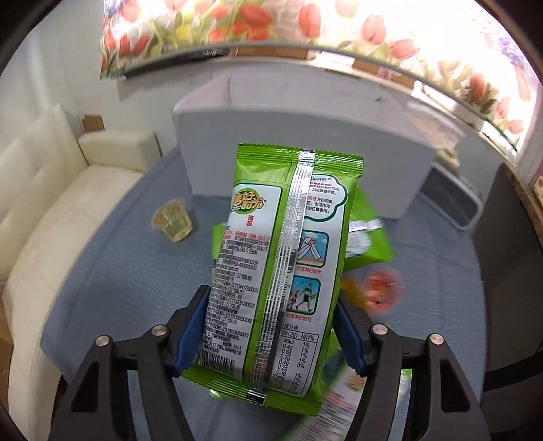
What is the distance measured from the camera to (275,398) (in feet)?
0.266

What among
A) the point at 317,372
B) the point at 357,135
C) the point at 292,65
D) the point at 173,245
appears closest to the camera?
the point at 317,372

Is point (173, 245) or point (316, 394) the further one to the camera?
point (173, 245)

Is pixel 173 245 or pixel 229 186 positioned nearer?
pixel 173 245

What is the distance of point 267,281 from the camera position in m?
0.093

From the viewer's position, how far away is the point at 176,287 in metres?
0.191

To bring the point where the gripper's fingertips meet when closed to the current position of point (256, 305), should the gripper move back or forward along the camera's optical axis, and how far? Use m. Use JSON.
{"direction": "back", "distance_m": 0.038}

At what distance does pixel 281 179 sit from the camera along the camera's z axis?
108 mm

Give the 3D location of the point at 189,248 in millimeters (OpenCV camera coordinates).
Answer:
(-86, 16, 218)

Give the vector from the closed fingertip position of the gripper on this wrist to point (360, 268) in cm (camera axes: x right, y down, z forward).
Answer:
(9.9, 0.1, 7.9)

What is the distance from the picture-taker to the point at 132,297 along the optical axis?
18.1cm

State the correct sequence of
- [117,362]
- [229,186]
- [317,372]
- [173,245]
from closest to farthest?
1. [117,362]
2. [317,372]
3. [173,245]
4. [229,186]

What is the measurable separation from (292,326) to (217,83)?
337 millimetres

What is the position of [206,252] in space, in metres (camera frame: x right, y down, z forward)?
(-0.065, 0.020, 0.217)

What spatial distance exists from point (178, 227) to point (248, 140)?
0.119 m

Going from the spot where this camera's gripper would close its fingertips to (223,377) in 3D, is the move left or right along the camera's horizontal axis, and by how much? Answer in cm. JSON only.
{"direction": "left", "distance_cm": 2.3}

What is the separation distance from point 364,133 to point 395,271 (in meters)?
0.155

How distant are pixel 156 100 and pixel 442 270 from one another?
89.4 cm

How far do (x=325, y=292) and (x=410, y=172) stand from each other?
0.191 metres

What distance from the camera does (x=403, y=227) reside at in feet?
0.799

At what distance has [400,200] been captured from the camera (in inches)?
8.77

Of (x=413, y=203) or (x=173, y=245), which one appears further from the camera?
(x=413, y=203)

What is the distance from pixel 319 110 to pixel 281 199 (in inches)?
12.41

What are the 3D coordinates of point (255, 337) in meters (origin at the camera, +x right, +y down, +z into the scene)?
(-0.006, 0.046, 0.086)

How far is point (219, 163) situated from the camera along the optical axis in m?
0.218

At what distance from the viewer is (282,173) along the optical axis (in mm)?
110

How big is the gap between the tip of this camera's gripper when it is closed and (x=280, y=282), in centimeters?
4.0
